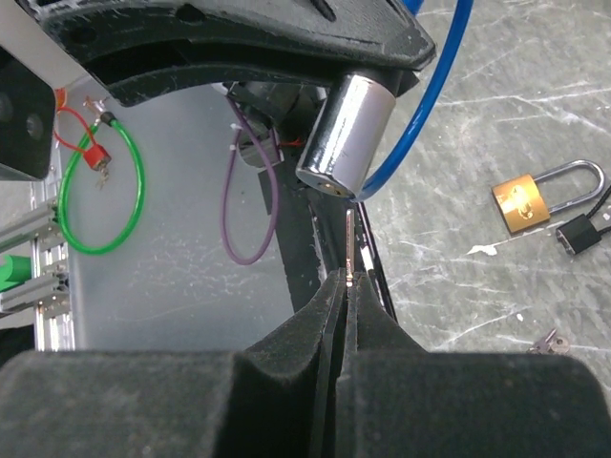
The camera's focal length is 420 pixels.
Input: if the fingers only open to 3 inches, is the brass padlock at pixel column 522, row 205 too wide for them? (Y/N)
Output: N.
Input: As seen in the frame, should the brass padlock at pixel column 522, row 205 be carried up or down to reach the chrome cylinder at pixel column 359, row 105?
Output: Up.
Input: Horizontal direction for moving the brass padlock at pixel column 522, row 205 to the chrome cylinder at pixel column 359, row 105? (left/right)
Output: Left.
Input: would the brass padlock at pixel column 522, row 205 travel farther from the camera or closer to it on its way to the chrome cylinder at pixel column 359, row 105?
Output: Closer.
